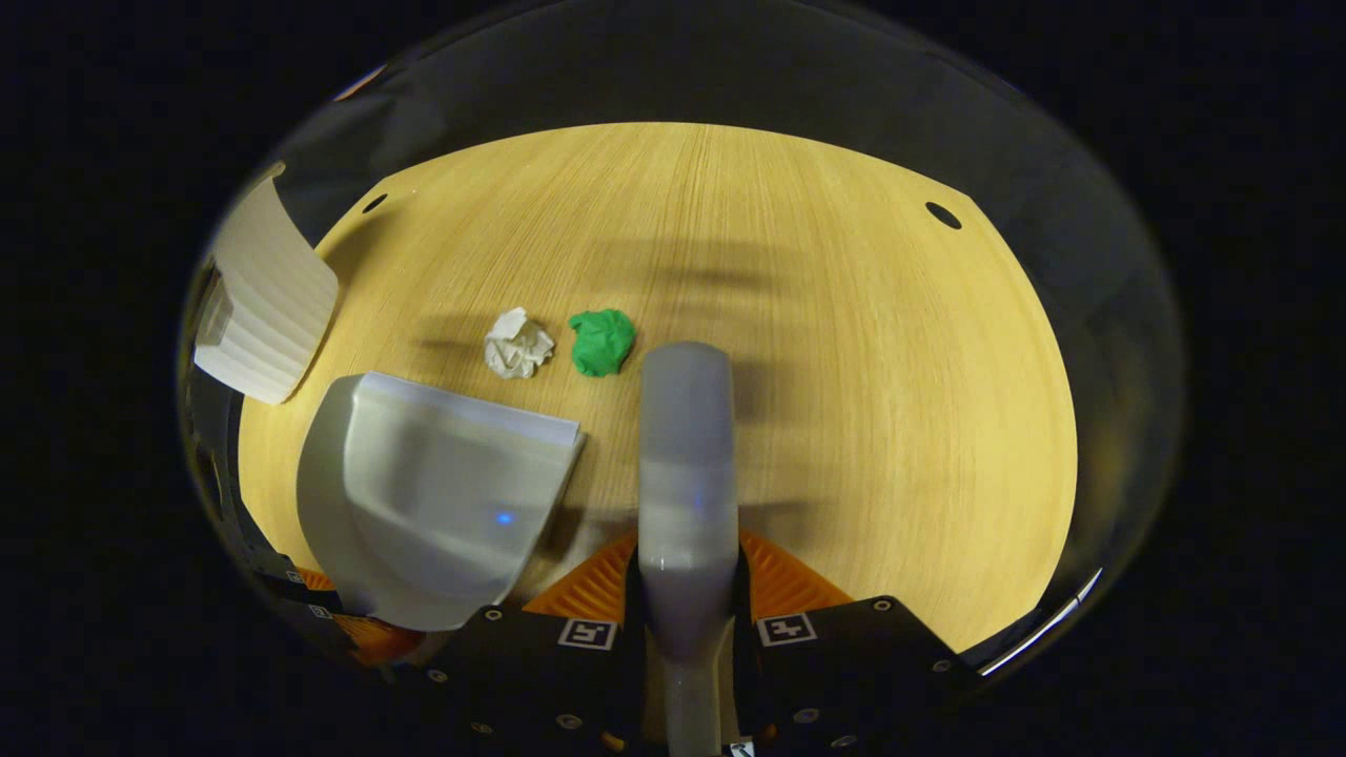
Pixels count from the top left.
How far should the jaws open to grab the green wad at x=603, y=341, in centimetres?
3.3cm
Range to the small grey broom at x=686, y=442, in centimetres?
11.4cm
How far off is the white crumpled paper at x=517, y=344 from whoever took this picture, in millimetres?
167mm
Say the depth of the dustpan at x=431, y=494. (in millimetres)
154mm
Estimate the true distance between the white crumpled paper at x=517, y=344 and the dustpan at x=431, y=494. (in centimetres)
11.7cm
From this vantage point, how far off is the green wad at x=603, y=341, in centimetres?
16.8cm
